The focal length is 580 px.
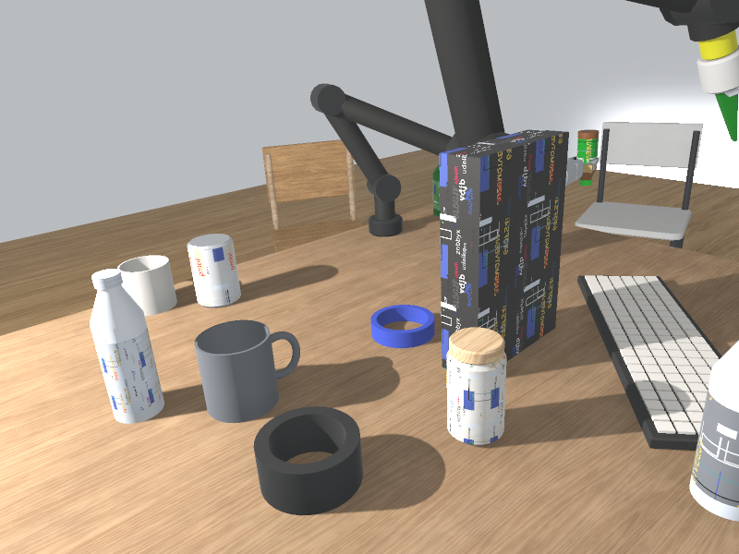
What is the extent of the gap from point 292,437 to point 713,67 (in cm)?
99.5

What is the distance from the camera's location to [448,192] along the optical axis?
26.16 inches

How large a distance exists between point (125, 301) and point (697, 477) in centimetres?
60.2

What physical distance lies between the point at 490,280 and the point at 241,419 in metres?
0.335

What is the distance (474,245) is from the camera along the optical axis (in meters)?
0.661

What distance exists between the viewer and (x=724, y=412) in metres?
0.479

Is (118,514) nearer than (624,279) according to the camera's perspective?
Yes

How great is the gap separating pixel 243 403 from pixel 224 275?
34.2 centimetres

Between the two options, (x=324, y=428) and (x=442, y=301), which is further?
(x=442, y=301)

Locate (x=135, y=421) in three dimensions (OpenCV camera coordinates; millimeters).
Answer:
(-277, 171, 687)

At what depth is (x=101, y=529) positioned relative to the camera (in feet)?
1.760

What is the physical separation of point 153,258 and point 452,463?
659 millimetres

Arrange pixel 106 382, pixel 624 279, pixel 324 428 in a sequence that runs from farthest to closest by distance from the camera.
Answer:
pixel 624 279
pixel 106 382
pixel 324 428

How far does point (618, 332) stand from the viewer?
78.6 cm

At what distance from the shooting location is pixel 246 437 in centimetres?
65.1

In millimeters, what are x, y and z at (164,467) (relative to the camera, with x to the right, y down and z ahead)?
(-215, 200, 611)

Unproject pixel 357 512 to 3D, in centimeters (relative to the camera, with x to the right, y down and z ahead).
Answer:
(-1.1, 21.8, 53.7)

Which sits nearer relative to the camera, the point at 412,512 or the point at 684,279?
the point at 412,512

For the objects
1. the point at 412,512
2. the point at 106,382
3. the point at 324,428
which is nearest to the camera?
the point at 412,512

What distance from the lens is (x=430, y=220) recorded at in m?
1.371

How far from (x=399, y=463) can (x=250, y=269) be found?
25.19 inches

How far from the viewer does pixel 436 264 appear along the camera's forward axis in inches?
43.51

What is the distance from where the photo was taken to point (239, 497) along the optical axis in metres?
0.564
